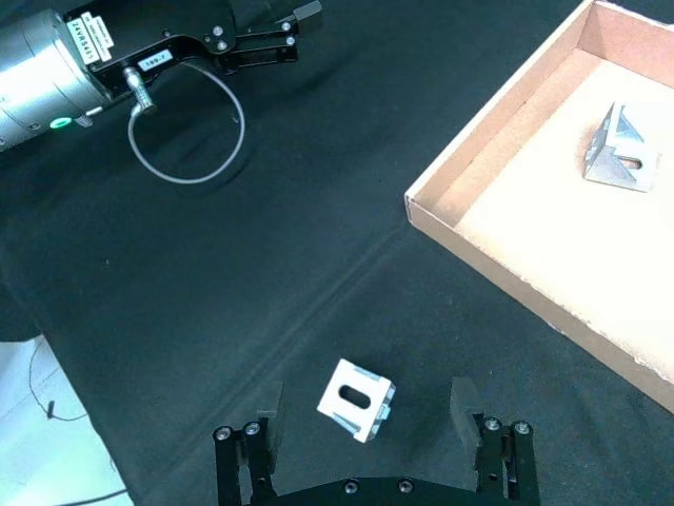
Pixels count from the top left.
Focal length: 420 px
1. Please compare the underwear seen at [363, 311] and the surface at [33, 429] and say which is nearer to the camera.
underwear not visible
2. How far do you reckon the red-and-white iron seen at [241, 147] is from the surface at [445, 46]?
red-and-white iron not visible
